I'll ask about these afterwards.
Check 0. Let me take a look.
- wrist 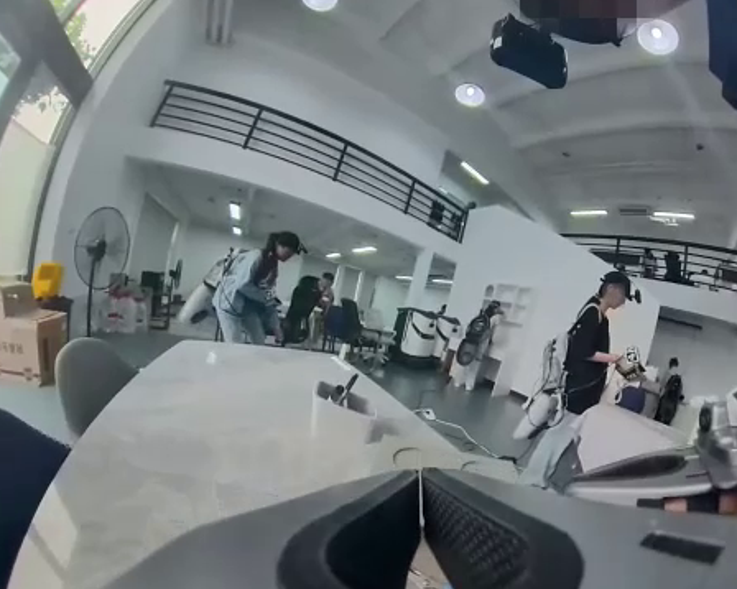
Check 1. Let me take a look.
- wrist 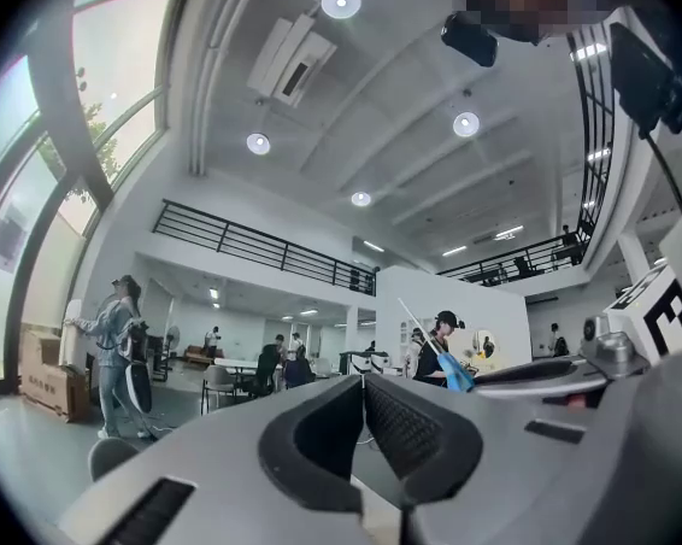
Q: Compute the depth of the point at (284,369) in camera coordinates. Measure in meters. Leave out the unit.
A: 3.04
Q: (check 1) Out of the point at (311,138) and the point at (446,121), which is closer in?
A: point at (446,121)
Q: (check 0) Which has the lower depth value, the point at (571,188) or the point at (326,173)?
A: point at (326,173)
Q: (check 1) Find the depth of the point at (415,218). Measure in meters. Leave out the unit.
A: 5.99
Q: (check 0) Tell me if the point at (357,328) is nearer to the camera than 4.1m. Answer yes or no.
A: yes
